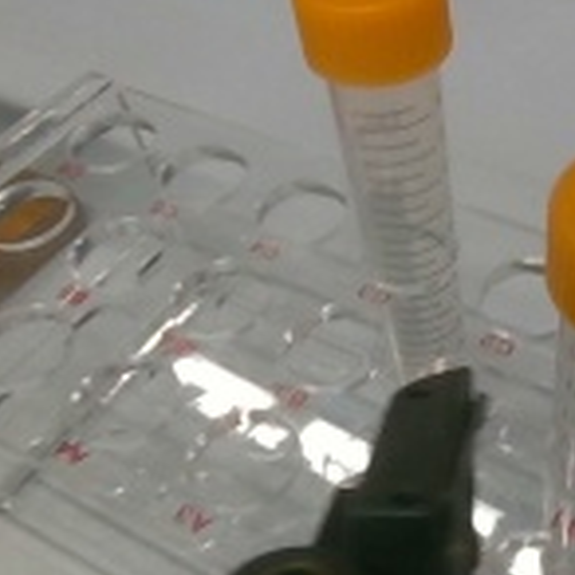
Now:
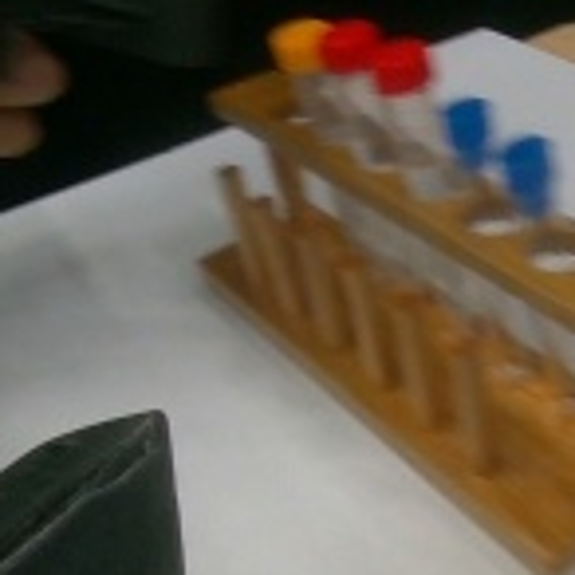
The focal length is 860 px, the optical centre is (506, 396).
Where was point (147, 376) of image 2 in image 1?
out of view
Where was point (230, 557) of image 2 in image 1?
out of view
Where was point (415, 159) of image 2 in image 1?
out of view
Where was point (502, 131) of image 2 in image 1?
out of view
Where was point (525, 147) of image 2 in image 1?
out of view
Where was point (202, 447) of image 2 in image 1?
out of view
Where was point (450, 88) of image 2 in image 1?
out of view
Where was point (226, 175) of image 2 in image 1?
out of view
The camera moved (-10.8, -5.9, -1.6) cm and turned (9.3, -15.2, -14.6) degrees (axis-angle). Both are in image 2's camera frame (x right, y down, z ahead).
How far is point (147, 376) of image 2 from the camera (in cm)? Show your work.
Match in image 1: out of view, so can't triangulate
Depth by eye ≈ 36.7 cm
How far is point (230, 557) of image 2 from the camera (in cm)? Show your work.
Match in image 1: out of view, so can't triangulate
Depth by eye ≈ 29.6 cm
